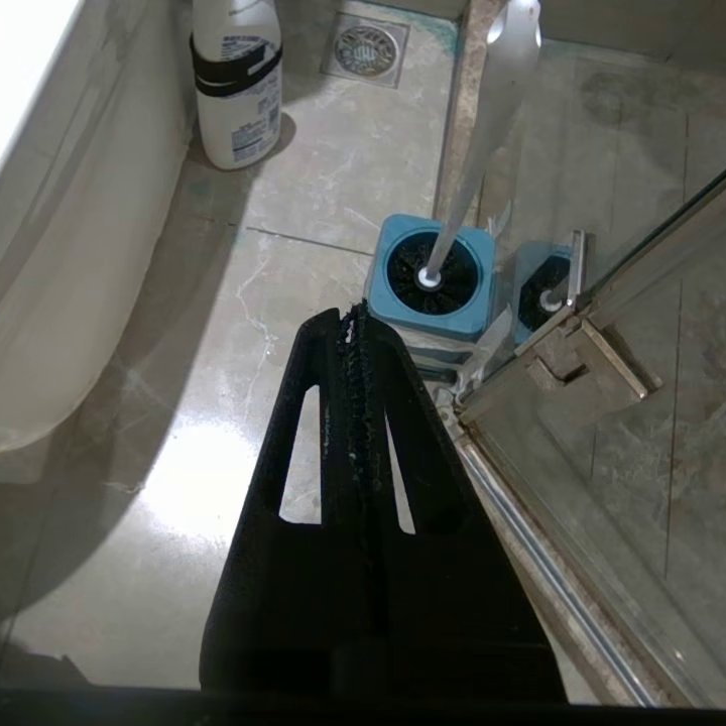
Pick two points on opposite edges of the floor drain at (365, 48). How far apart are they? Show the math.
Physical size ≈ 9.6 cm
Edge pixels: (330, 41), (403, 57)
Size in pixels = √((403 - 330)² + (57 - 41)²) = 75 px
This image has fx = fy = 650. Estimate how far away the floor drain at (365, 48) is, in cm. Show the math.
Depth = focal length × physical size / size in pixels = 650 × 9.6 / 75 = 83.2 cm
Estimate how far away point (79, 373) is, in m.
0.648
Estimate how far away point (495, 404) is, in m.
0.542
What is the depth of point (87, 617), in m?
0.638
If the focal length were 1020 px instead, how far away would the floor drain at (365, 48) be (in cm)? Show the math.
Depth = focal length × physical size / size in pixels = 1020 × 9.6 / 75 = 130.6 cm
